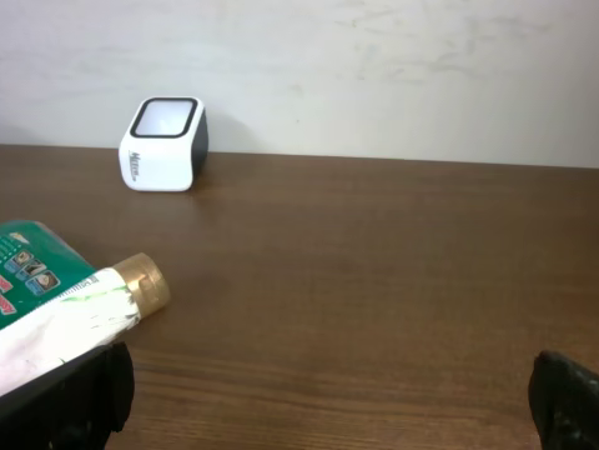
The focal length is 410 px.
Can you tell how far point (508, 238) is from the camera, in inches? 16.6
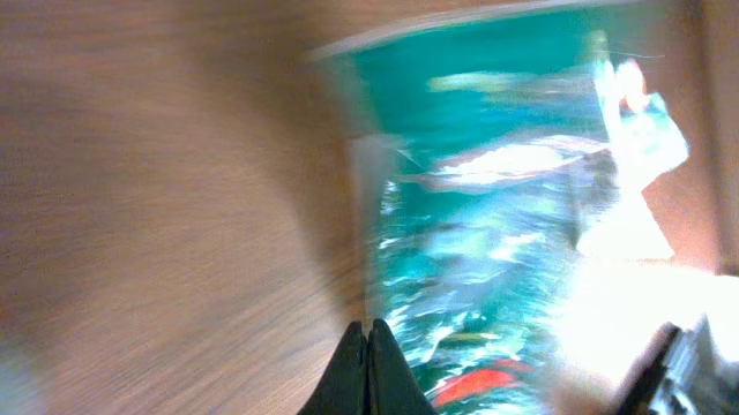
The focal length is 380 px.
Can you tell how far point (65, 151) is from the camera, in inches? 5.9
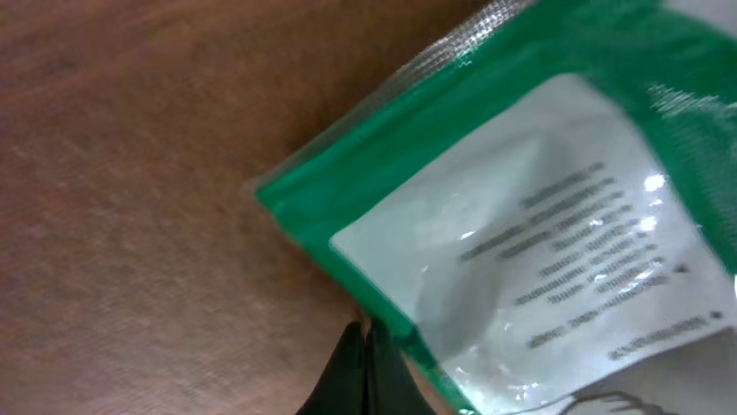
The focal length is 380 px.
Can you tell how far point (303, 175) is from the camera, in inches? 3.6
